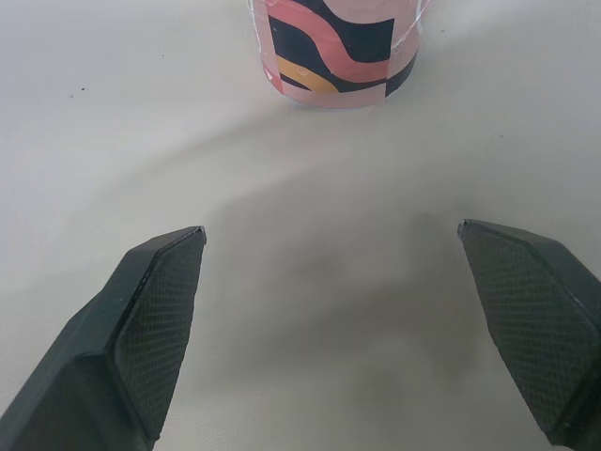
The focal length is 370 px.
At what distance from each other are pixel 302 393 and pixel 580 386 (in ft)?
0.200

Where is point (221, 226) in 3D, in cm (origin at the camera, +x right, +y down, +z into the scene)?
(-2.8, 0.1, 12.8)

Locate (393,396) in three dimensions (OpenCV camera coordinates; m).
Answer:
(0.024, 0.044, 0.095)

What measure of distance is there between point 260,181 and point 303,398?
0.074 m

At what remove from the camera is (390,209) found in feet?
0.409

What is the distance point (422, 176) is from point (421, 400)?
7.3 centimetres

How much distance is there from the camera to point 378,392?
0.315 feet

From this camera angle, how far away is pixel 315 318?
0.110 m

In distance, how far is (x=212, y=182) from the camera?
5.38 inches

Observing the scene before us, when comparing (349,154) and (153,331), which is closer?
(153,331)

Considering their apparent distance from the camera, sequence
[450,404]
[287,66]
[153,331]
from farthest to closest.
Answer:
[287,66] → [450,404] → [153,331]

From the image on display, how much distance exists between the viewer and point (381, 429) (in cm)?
9.0

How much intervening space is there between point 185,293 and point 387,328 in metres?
0.058

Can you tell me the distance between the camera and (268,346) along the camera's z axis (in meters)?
0.104

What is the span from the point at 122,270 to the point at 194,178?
74 millimetres

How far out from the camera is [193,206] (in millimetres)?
133

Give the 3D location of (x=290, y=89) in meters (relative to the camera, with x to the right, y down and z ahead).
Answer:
(-0.004, -0.049, 0.133)

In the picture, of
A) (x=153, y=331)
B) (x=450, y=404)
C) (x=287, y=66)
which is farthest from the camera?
(x=287, y=66)

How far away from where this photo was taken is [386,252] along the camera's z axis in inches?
4.64

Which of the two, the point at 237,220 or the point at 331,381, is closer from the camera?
the point at 331,381

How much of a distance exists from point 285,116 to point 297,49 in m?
0.034

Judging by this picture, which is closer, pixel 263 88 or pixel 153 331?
pixel 153 331

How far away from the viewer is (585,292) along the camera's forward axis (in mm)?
61
